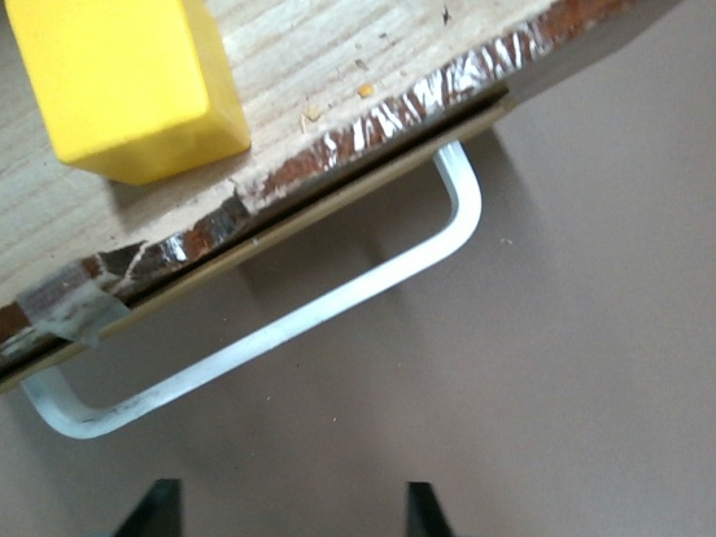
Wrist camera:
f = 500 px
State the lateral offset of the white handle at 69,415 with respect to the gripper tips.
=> Left by 8.0 centimetres.
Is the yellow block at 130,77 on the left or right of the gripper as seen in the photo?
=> Left.
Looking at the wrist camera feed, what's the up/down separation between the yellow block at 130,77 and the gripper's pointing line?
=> Up by 13.2 centimetres.
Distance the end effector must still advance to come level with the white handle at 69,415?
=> 1.3 centimetres.
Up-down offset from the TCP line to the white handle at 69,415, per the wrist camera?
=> Up by 2.6 centimetres.
